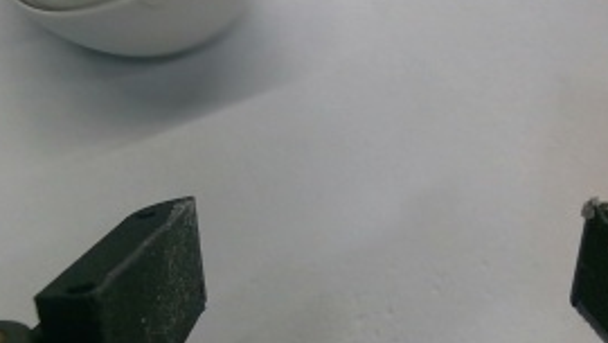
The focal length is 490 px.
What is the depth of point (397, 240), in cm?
16.0
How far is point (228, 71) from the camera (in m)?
0.183
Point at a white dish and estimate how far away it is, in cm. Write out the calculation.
Location: (133, 12)
Opposite edges: (28, 12), (239, 12)
Apparent size = 239 - 28 = 211 px
Real size ≈ 6.1 cm
Distance = focal length * real size / apparent size = 490 * 6.1 / 211 = 14.2 cm
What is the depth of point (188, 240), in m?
0.096
